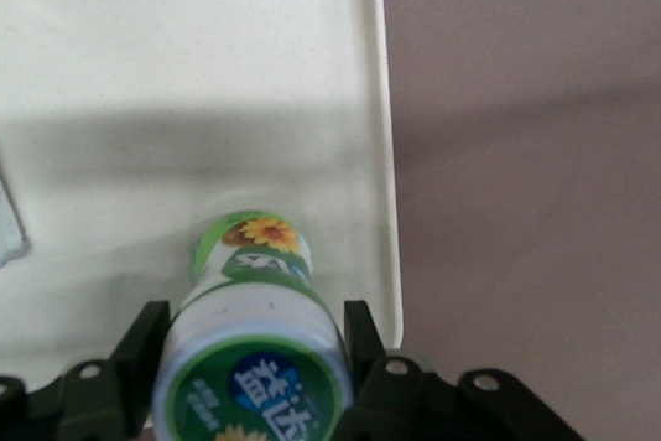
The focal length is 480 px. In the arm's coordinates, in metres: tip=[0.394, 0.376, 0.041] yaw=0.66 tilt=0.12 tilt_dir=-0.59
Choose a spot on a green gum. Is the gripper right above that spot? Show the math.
Green gum: pixel (253, 333)
Going straight down, the gripper lands at: (260, 318)
Offset right in the picture ≈ -0.001 m
Offset up in the picture ≈ 0.016 m, ignoring height (the point only appears below the landing spot because of the viewpoint)
Picture right, in the arm's axes = (cos(yaw), sin(yaw)) = (cos(0.66), sin(0.66)) = (0.790, 0.613)
Picture up, in the arm's axes = (-sin(yaw), cos(yaw)) = (-0.613, 0.790)
Move = offset right × picture right + offset up × picture up = -0.001 × (0.790, 0.613) + 0.016 × (-0.613, 0.790) = (-0.011, 0.012) m
Target = tip + move = (0.394, 0.376) + (-0.011, 0.012) = (0.383, 0.388) m
Length of the move = √((-0.011)² + 0.012²) = 0.016 m
Lined up (within 0.02 m)? 0.016 < 0.02, so yes
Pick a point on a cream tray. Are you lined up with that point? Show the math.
Cream tray: pixel (198, 17)
Going straight down, the gripper lands at: (260, 318)
Offset right in the picture ≈ -0.020 m
Offset up in the picture ≈ 0.095 m
Picture right, in the arm's axes = (cos(yaw), sin(yaw)) = (cos(0.66), sin(0.66)) = (0.790, 0.613)
Picture up, in the arm's axes = (-sin(yaw), cos(yaw)) = (-0.613, 0.790)
Move = offset right × picture right + offset up × picture up = -0.020 × (0.790, 0.613) + 0.095 × (-0.613, 0.790) = (-0.074, 0.063) m
Target = tip + move = (0.394, 0.376) + (-0.074, 0.063) = (0.320, 0.439) m
Length of the move = √((-0.074)² + 0.063²) = 0.097 m
Lined up (within 0.02 m)? 0.097 ≥ 0.02, so no
